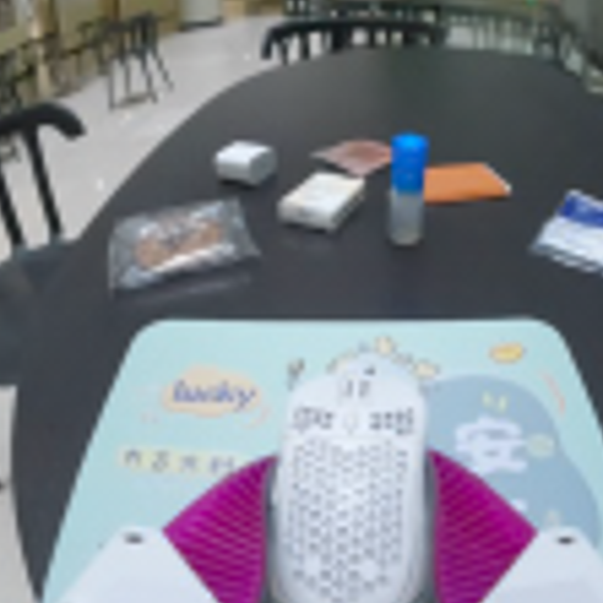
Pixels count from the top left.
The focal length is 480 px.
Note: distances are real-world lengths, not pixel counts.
The estimated distance from pixel (361,84) to pixel (279,366) is 652 millimetres.
Measured from the camera, pixel (339,192) is 390 millimetres away.
Along the camera's viewing axis, pixel (279,366) is 265 millimetres out.
From the viewpoint of this photo, pixel (274,323) is 294 millimetres away.
Pixel (2,366) is more remote from the camera than pixel (19,393) by 451 millimetres.
The distance from the camera to pixel (361,84) is 759 millimetres.
